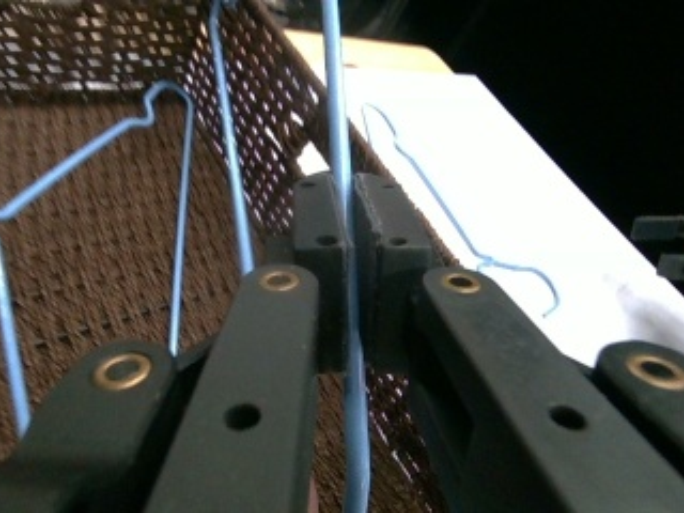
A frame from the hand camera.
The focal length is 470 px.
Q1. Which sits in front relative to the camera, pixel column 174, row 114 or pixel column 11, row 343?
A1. pixel column 11, row 343

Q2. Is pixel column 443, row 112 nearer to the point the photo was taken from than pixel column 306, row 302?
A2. no

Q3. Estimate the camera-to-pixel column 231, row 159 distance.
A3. 0.336 m

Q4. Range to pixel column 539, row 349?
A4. 0.066 m

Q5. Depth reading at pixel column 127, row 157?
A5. 0.316 m

